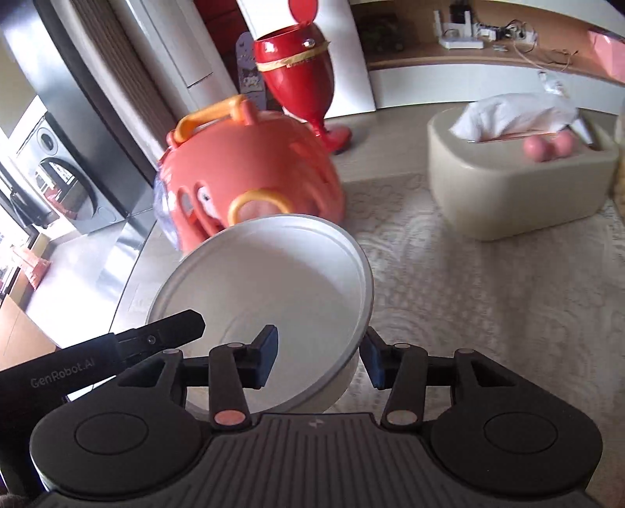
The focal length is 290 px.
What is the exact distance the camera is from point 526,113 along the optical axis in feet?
0.617

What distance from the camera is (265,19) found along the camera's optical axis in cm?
88.2

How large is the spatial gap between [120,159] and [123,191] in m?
0.222

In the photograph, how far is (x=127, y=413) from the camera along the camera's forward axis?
0.050 metres

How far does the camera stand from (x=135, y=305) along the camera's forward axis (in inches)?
38.63

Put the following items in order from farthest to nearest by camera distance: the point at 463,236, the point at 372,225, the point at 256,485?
the point at 372,225
the point at 463,236
the point at 256,485

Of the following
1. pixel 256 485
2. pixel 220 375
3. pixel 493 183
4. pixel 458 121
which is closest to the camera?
pixel 256 485

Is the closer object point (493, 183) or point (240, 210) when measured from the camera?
point (493, 183)

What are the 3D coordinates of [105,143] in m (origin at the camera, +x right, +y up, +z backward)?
(-0.973, 0.553, -0.998)

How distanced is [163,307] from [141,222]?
1491 mm

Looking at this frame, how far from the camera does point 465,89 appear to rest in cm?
108.9

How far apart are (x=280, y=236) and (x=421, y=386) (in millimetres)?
117

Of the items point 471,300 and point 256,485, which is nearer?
point 256,485

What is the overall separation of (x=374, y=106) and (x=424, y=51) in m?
0.406

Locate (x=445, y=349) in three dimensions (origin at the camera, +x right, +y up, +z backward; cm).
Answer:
(11.3, -7.5, -22.9)

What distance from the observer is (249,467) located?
0.138 feet

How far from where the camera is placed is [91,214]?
4.506 feet

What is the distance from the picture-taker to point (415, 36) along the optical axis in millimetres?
1117

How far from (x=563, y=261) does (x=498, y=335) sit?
12.2 cm

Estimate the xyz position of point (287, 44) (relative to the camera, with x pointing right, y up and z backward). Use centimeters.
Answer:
(-9.4, 70.5, -74.0)

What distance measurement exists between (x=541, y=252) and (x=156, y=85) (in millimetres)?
1528

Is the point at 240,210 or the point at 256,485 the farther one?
the point at 240,210

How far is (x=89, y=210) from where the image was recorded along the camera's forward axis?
1.344 meters
